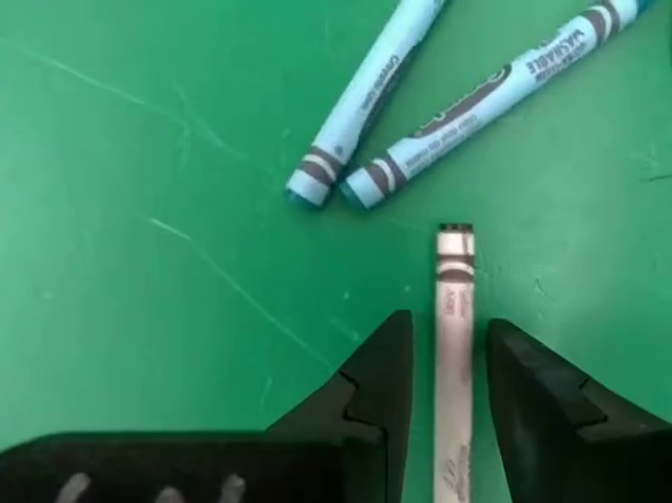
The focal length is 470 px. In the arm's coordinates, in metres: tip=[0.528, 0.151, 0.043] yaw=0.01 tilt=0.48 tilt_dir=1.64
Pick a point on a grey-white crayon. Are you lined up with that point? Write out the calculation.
Grey-white crayon: at (452, 287)
Going straight down, the gripper lands at: (444, 338)
Error right in the image ≈ 0.001 m
Error up in the image ≈ 0.012 m
Image right, in the arm's axes = (cos(yaw), sin(yaw)) = (cos(0.01), sin(0.01)) = (1.000, 0.010)
Image up, in the arm's axes = (-sin(yaw), cos(yaw)) = (-0.010, 1.000)
Move = error right · image right + error up · image up = 0.001 · (1.000, 0.010) + 0.012 · (-0.010, 1.000) = (0.001, 0.012) m
New position = tip + move = (0.528, 0.151) + (0.001, 0.012) = (0.529, 0.163) m
Length of the move = √(0.001² + 0.012²) = 0.012 m
Lined up (within 0.02 m)? 0.012 < 0.02, so yes
